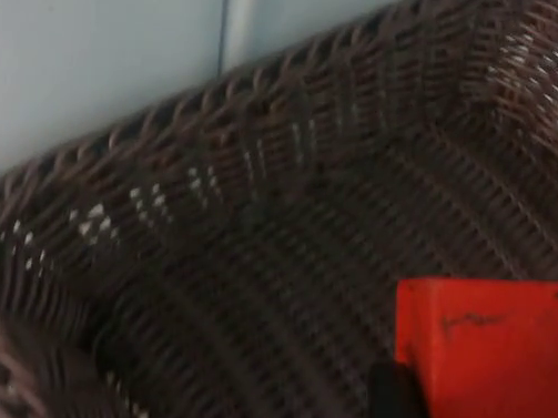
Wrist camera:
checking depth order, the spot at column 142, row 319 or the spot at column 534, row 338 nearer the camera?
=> The spot at column 534, row 338.
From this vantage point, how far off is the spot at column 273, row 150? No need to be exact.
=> 27 cm.
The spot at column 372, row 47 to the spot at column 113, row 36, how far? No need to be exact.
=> 10 cm.
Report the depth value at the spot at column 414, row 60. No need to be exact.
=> 29 cm.
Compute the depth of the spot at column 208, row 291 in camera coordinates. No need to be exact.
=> 27 cm.
